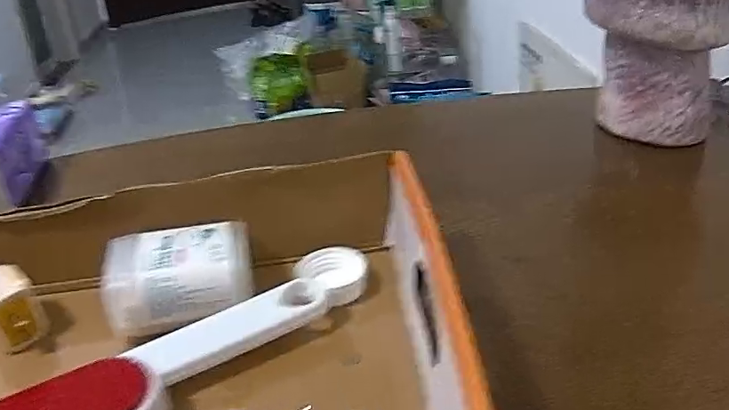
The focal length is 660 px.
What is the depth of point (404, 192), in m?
0.36
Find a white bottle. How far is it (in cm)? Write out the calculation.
Location: (177, 274)
Edge pixels: (101, 293), (252, 268)
Apparent size = √((252 - 101)² + (293 - 268)²) = 153 px
Real size ≈ 8.7 cm
Depth = focal length · real size / apparent size = 660 · 8.7 / 153 = 37.5 cm
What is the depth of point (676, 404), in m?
0.29
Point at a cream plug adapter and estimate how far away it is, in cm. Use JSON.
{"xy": [8, 305], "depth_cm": 38.0}
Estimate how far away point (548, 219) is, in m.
0.44
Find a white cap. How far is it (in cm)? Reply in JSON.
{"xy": [333, 271], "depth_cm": 39.0}
